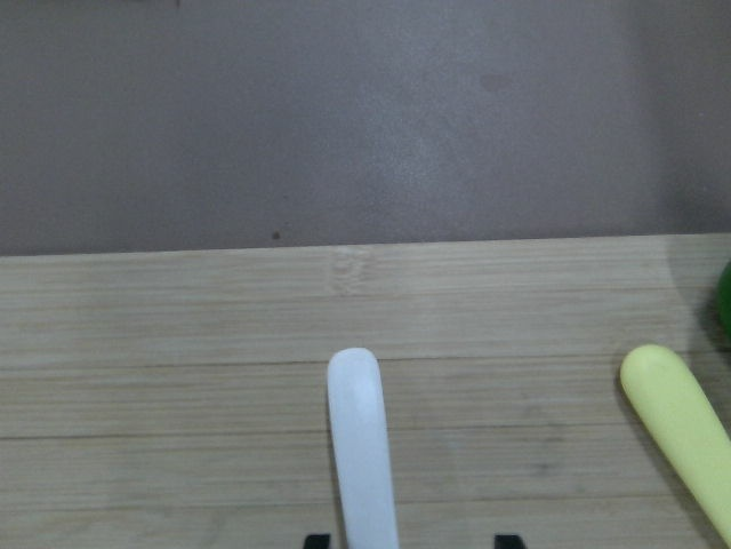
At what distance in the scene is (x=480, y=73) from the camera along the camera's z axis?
0.738 ft

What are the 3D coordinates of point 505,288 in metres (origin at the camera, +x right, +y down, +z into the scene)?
(0.048, 0.006, 0.184)

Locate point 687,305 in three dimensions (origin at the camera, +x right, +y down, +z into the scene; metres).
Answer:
(0.110, 0.011, 0.182)

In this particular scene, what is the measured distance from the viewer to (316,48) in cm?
22.9

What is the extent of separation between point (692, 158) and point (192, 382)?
21.2cm

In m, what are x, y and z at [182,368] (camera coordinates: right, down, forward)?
(-0.062, 0.032, 0.179)

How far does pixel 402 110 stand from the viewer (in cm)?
22.1

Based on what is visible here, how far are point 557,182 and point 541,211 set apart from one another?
0.047ft

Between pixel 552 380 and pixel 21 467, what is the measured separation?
17.7 centimetres

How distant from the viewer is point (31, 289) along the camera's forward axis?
186mm

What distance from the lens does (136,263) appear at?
0.617ft

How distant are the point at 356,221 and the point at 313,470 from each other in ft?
0.305

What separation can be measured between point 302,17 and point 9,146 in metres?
0.134

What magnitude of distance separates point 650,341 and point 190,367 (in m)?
0.156

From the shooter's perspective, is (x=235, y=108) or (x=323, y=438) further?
(x=235, y=108)

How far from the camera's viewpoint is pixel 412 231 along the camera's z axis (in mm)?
207

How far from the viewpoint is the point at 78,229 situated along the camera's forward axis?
0.683 ft

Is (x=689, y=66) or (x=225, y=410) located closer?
(x=225, y=410)

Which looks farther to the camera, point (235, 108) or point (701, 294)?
point (235, 108)

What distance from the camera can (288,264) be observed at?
18.7 cm

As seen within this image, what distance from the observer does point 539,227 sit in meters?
0.207
